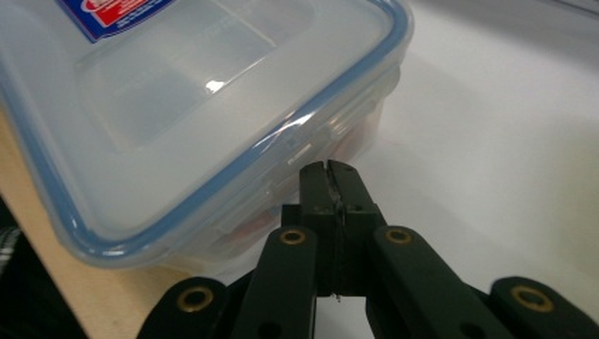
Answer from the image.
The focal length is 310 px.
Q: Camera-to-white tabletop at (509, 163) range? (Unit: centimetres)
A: 14.4cm.
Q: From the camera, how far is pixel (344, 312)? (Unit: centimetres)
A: 12.7cm.
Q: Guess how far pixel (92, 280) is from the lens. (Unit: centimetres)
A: 15.0cm.
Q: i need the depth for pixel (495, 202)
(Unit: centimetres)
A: 13.7cm.
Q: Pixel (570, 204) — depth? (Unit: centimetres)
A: 13.3cm.
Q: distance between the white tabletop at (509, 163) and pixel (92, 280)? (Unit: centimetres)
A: 20.9cm.
